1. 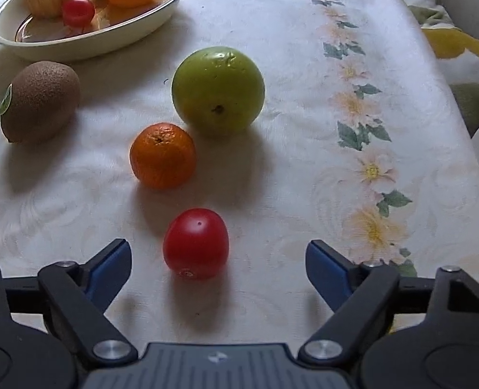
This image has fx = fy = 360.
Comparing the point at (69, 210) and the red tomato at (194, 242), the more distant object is the point at (69, 210).
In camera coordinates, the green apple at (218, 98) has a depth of 185 millimetres.
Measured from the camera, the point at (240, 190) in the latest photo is 193 millimetres away.
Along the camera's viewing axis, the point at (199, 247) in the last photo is 130 millimetres out.
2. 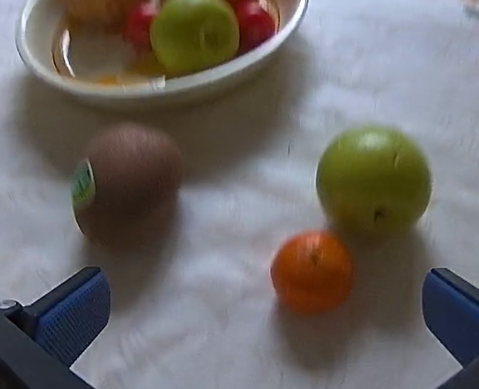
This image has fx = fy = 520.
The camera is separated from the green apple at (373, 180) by 220 millimetres.
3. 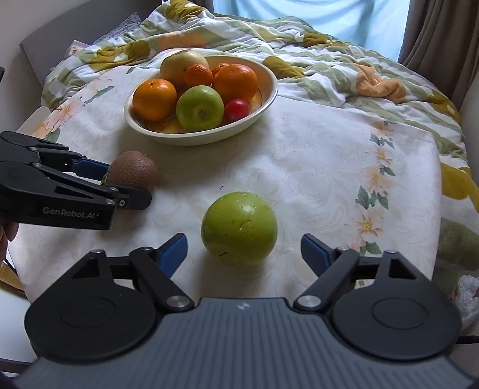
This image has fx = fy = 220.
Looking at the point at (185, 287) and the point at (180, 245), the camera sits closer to the point at (180, 245).
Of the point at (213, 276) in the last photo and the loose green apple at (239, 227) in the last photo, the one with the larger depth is the point at (213, 276) in the last photo.
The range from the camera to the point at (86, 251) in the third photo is 170 millimetres.
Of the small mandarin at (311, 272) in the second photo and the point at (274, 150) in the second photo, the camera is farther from the point at (274, 150) in the second photo.
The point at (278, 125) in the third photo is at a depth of 254 millimetres.
